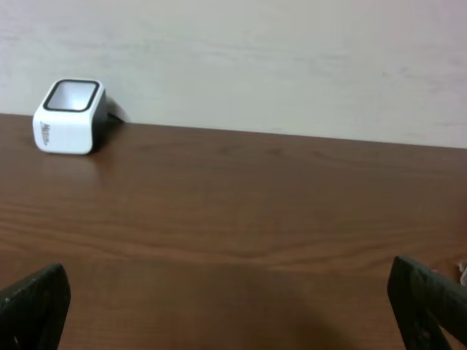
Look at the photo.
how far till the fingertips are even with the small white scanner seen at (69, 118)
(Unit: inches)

14.7 in

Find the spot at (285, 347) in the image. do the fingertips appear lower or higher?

Higher

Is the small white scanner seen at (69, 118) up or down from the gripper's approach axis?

Down

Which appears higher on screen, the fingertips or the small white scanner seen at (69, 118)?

The small white scanner seen at (69, 118)

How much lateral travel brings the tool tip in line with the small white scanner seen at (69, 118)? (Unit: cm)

Left: 22.6 cm

